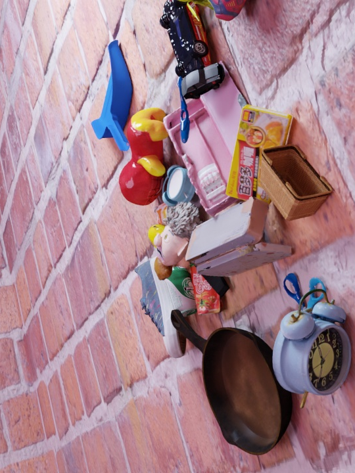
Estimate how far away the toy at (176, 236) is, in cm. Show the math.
Endpoints: (164, 205), (164, 279)
Physical size ≈ 14.9 cm
Apparent size = 279 − 205 = 74 px
Focal length ≈ 600 px
Depth = focal length × physical size ÷ apparent size = 600 × 14.9 ÷ 74 = 120.8 cm
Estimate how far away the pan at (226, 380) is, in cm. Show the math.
Endpoints: (180, 311), (244, 451)
Physical size ≈ 28.8 cm
Apparent size = √((244 − 180)² + (451 − 311)²) = 154 px
Depth = focal length × physical size ÷ apparent size = 600 × 28.8 ÷ 154 = 112.2 cm
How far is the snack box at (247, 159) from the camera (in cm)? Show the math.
Endpoints: (262, 108), (244, 200)
Physical size ≈ 15.0 cm
Apparent size = √((262 − 244)² + (200 − 108)²) = 94 px
Depth = focal length × physical size ÷ apparent size = 600 × 15.0 ÷ 94 = 95.7 cm
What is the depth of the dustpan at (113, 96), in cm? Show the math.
Endpoints: (115, 39), (110, 137)
Physical size ≈ 24.2 cm
Apparent size = √((115 − 110)² + (137 − 39)²) = 98 px
Depth = focal length × physical size ÷ apparent size = 600 × 24.2 ÷ 98 = 148.2 cm
